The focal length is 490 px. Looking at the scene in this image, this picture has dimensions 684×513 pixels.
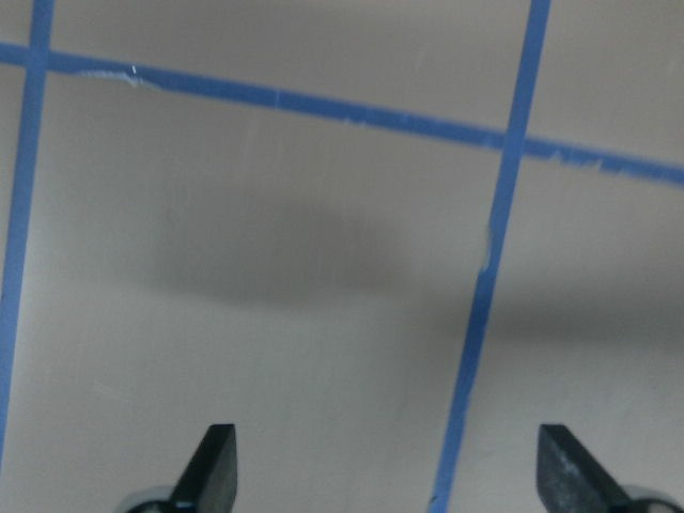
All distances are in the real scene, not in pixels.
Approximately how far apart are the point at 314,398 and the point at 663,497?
0.21m

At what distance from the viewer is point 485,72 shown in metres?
0.27

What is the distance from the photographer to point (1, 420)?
0.27 metres

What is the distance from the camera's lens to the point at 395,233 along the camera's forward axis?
10.64 inches

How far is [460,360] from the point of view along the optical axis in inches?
10.94

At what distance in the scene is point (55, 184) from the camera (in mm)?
261

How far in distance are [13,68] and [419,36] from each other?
21.2 centimetres

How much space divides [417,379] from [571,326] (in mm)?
92

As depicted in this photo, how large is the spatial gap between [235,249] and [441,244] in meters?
0.11

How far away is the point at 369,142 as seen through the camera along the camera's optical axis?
0.27 m

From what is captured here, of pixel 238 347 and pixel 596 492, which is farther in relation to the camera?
pixel 238 347

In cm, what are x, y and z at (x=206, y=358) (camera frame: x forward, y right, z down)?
(27.2, -7.7, 5.7)

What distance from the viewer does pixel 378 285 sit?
27.2 centimetres

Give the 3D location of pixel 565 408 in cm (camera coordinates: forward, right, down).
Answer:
(28.4, 12.6, 8.8)

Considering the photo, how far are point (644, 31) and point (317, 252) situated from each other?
214 millimetres

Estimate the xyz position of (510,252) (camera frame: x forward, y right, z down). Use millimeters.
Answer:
(273, 90, -2)

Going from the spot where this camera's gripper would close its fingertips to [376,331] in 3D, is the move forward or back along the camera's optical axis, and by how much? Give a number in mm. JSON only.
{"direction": "forward", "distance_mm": 114}

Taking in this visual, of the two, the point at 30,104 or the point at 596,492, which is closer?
the point at 596,492

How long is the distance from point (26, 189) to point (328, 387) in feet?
0.64

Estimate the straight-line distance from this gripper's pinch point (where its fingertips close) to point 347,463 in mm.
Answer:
136

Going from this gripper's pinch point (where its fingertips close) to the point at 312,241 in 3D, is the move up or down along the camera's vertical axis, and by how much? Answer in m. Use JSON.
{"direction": "up", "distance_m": 0.066}

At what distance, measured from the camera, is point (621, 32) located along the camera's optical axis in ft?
0.87

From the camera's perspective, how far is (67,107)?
258mm

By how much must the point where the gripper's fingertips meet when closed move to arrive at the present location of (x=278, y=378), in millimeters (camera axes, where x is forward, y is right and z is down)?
(115, -50, 10)
